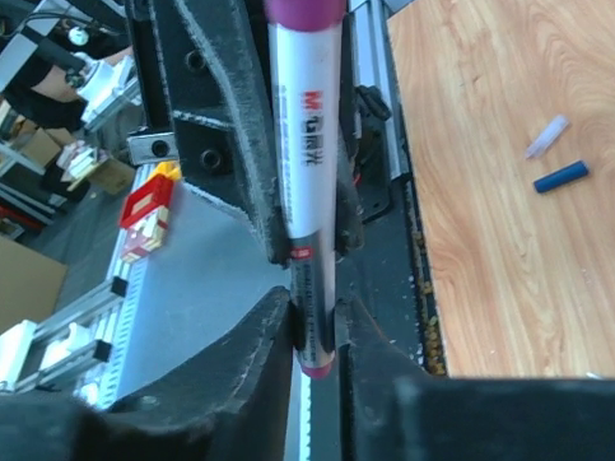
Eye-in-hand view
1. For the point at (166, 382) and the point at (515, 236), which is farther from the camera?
the point at (515, 236)
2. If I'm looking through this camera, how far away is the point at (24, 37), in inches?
about 32.7 inches
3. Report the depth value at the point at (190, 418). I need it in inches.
about 2.4 inches
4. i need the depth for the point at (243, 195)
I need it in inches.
about 6.3 inches
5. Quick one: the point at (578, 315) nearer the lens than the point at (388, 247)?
yes
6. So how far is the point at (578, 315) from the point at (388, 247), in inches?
about 7.6 inches
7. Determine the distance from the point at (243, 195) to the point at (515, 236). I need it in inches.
about 12.8 inches
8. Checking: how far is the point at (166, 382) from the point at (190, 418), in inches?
about 1.0 inches
